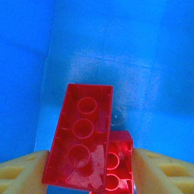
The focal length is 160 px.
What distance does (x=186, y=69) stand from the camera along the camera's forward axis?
12.2 cm

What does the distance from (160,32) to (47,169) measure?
0.392 ft

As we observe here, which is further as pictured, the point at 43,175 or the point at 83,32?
the point at 83,32

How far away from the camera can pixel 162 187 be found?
0.188ft

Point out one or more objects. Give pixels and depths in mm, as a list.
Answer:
- tilted red brick (81,138): 85 mm

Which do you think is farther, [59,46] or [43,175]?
[59,46]

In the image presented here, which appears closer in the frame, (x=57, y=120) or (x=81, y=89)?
(x=81, y=89)

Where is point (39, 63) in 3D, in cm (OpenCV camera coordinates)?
(-4.3, -2.5, 11.7)

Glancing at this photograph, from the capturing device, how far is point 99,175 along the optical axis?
7.8cm

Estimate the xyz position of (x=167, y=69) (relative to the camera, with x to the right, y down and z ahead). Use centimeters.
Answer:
(5.4, -2.1, 12.3)

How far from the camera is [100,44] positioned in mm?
122

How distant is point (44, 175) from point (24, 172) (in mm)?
17

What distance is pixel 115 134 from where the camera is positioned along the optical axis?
118mm

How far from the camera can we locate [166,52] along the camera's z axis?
0.122 metres

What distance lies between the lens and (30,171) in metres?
0.065

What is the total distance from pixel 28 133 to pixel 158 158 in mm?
93

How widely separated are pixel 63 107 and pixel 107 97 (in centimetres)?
3.1

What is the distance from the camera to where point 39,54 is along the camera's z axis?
0.370 ft
